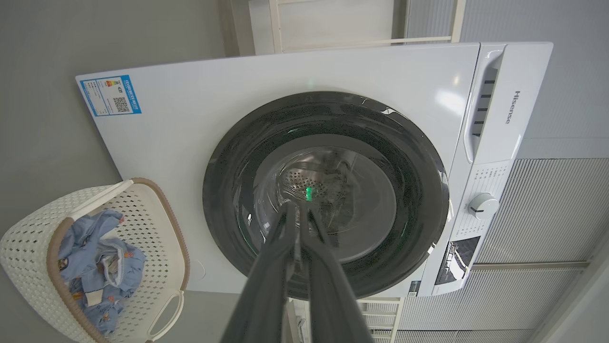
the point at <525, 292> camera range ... 1.664 m
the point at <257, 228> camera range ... 0.514 m
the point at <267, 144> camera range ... 0.414 m
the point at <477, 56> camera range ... 0.323 m
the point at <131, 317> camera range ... 0.431 m
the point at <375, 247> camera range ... 0.504 m
